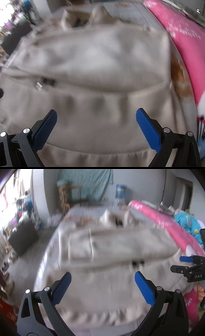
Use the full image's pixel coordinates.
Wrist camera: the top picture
camera range to pixel 164,75	142 mm
nearer the camera, pixel 43,9 or pixel 55,138	pixel 55,138
pixel 176,94–pixel 164,75 distance	39 mm
extra depth of pixel 65,1 over pixel 176,94	1165 mm
foreground pick, pixel 20,127 vs pixel 12,59	pixel 20,127
